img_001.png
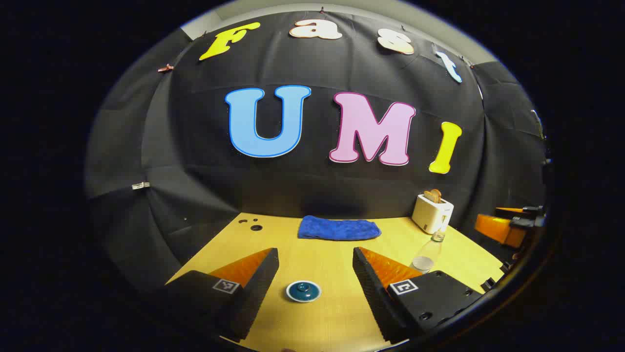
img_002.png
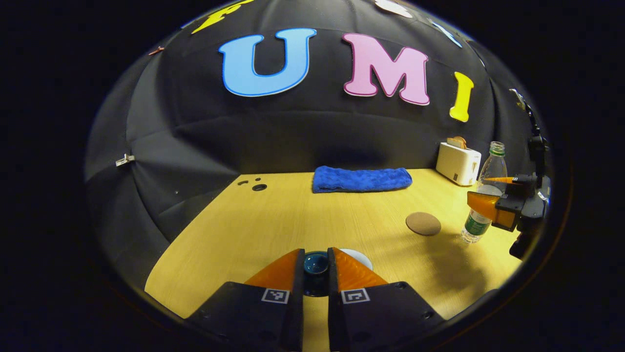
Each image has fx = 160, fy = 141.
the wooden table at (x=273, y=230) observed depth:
32cm
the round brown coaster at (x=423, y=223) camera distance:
29cm
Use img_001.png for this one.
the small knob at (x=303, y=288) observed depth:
27cm
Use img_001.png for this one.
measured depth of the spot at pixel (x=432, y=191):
59cm
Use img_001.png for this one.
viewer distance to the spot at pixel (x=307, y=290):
27cm
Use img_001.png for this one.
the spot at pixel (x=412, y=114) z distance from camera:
51cm
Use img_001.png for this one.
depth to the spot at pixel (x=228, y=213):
71cm
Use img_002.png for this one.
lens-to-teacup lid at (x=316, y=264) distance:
12cm
